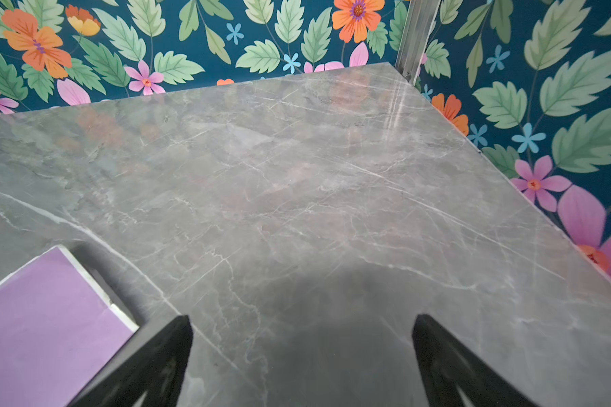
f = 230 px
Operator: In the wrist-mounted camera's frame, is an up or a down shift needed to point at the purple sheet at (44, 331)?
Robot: down
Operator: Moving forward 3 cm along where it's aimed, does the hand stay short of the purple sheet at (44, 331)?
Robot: yes
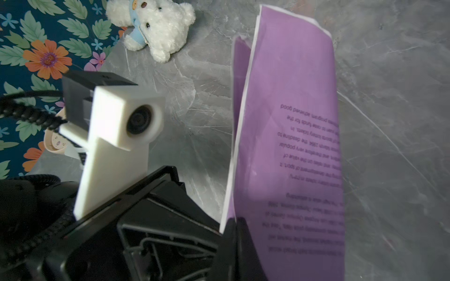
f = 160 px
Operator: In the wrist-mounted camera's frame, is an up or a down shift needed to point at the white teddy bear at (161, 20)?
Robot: up
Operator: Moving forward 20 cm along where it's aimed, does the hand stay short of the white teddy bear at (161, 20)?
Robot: yes
